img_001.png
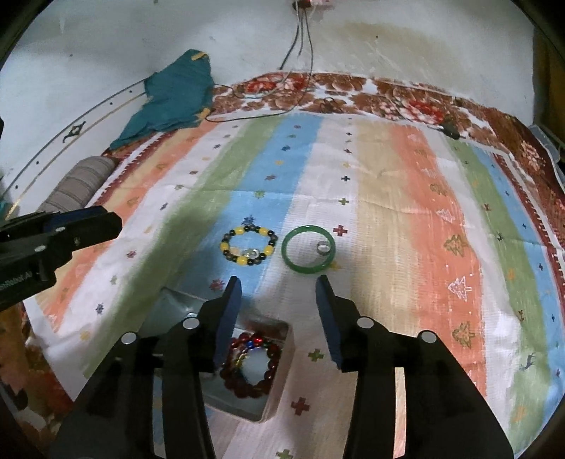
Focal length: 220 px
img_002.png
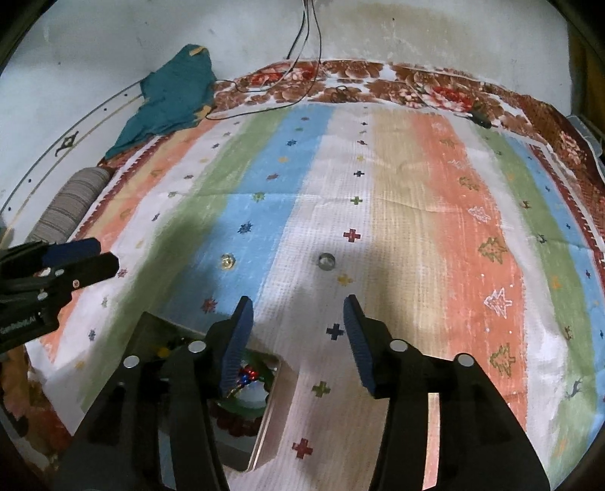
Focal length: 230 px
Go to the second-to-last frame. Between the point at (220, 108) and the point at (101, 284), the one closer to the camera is the point at (101, 284).
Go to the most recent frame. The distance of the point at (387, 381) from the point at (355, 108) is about 62 cm.
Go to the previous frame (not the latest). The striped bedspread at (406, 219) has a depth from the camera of 30 cm.
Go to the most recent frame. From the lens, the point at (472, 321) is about 18 cm away.
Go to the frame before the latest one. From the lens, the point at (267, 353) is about 20 cm away.
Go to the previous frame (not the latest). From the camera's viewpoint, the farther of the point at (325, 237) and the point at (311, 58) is the point at (311, 58).
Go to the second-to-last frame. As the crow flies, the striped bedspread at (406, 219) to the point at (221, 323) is 31 cm.
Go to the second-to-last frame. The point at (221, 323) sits 8 cm from the camera.
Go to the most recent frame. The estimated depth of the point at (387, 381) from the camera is 6 cm.
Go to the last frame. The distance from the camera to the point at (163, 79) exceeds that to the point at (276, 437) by 59 cm.
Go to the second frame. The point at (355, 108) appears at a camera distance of 52 cm.
